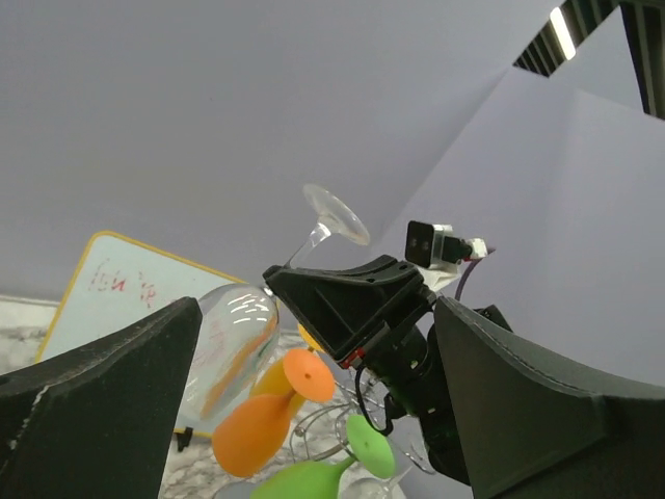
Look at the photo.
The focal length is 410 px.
[request] Depth to the spot at [320, 419], please. Reply in plain English.
[reply] The depth of the spot at [320, 419] is 970 mm.
[request] Which is closer to the camera if you compare the spot at [511, 53] and the spot at [497, 462]? Reply in plain English.
[reply] In the depth comparison of the spot at [511, 53] and the spot at [497, 462], the closer one is the spot at [497, 462].
[request] I wonder if the spot at [490, 56] is further away from the camera than the spot at [541, 372]. (Y/N)
[reply] Y
[request] What depth does the camera see the spot at [102, 210] at? Reply in plain English.
[reply] In camera coordinates, the spot at [102, 210] has a depth of 726 mm.
[request] So how far away from us is the spot at [469, 398] in this picture? Reply in plain English.
[reply] Seen from the camera, the spot at [469, 398] lies at a depth of 114 mm.
[request] Distance, the spot at [102, 210] to the spot at [511, 53]? Reply in plain English.
[reply] The actual distance between the spot at [102, 210] and the spot at [511, 53] is close to 969 mm.
[request] What's the length of the vector from the spot at [469, 398] to the spot at [490, 56]? Reply in plain English.
[reply] Taking depth into account, the spot at [469, 398] and the spot at [490, 56] are 1026 mm apart.
